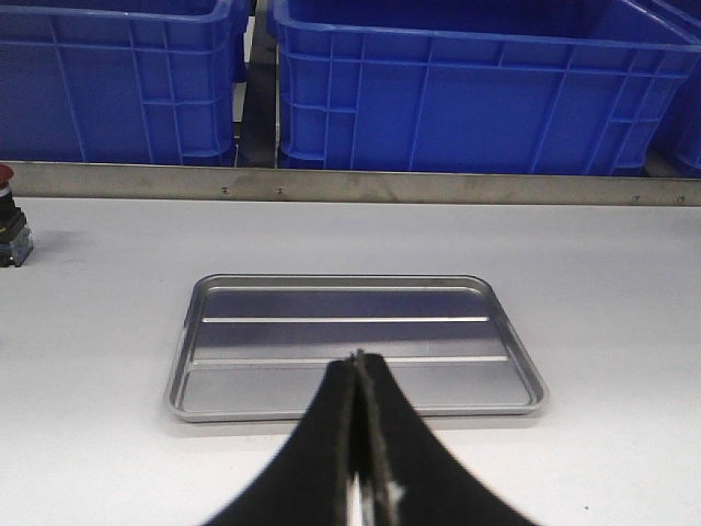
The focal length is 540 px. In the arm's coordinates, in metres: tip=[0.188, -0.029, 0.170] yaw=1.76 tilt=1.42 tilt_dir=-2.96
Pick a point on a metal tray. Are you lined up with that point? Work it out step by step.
Metal tray: at (261, 339)
Going straight down, the gripper lands: below the image
Error right in the image ≈ -0.061 m
Error up in the image ≈ 0.219 m
Image right, in the arm's axes = (cos(yaw), sin(yaw)) = (cos(1.76), sin(1.76)) = (-0.188, 0.982)
Image up, in the arm's axes = (-sin(yaw), cos(yaw)) = (-0.982, -0.188)
Move = error right × image right + error up × image up = -0.061 × (-0.188, 0.982) + 0.219 × (-0.982, -0.188) = (-0.204, -0.101) m
Target = tip + move = (0.188, -0.029) + (-0.204, -0.101) = (-0.016, -0.130) m
Length of the move = √((-0.204)² + (-0.101)²) = 0.228 m
Lined up (within 0.02 m)? 0.228 ≥ 0.02, so no
